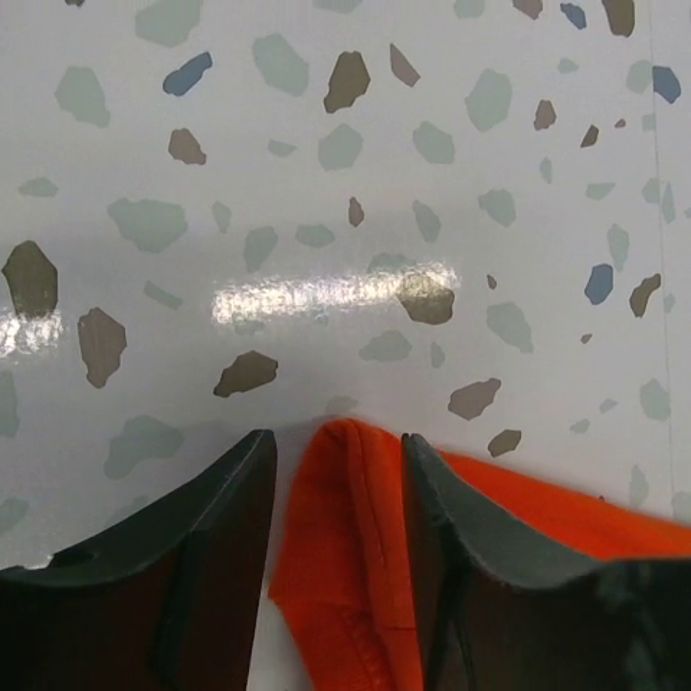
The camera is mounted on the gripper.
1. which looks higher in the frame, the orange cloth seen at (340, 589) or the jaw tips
the jaw tips
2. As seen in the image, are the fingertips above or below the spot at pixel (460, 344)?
below
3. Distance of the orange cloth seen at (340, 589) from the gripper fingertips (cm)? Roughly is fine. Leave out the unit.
5
